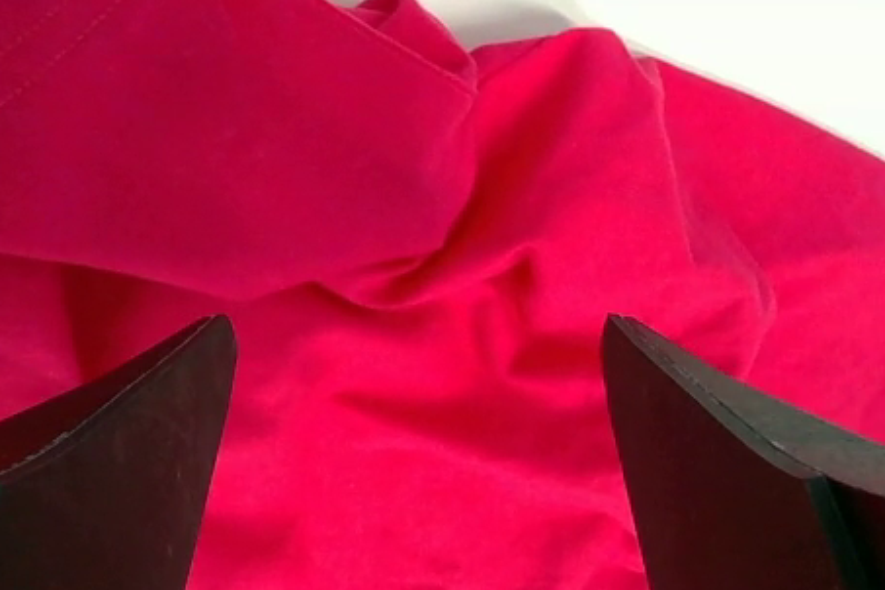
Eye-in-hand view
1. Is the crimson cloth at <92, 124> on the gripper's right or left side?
Left
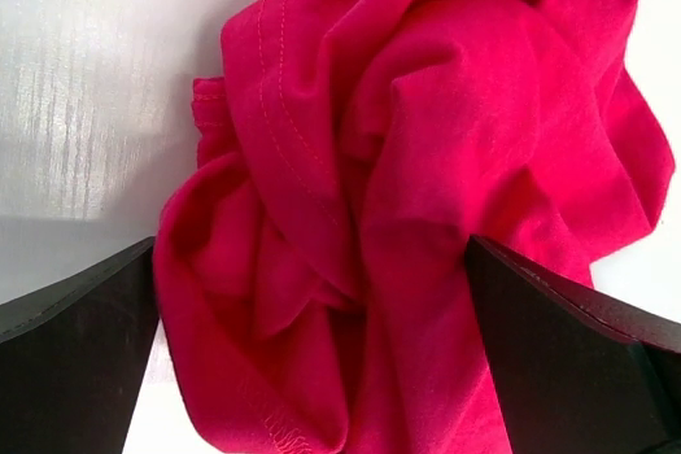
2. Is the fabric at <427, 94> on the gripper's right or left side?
Right
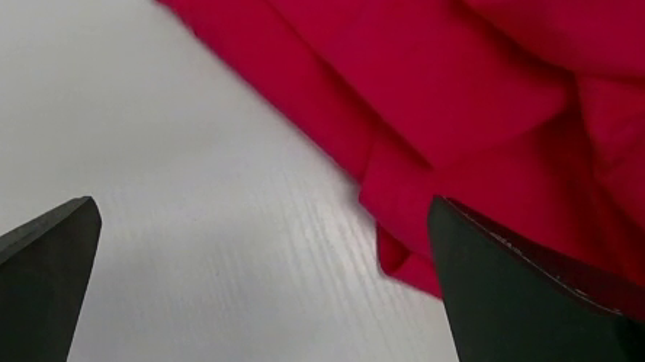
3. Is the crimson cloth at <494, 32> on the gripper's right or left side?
Right
